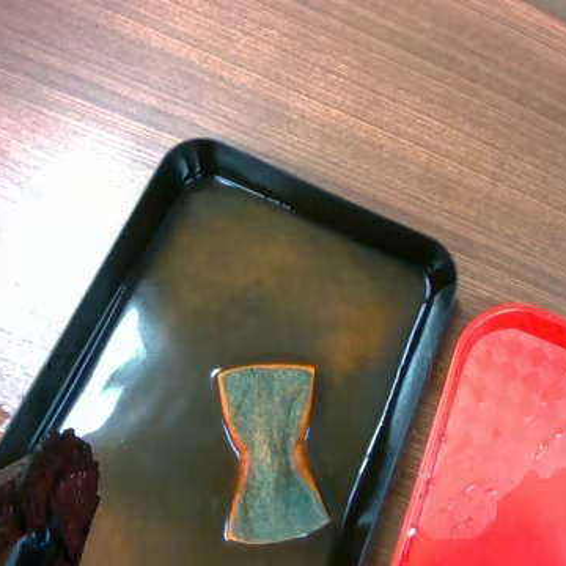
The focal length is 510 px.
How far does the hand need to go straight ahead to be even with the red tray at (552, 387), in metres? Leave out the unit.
0.209
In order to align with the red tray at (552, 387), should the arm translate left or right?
right
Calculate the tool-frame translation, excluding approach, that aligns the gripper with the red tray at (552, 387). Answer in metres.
right 0.138 / down 0.143
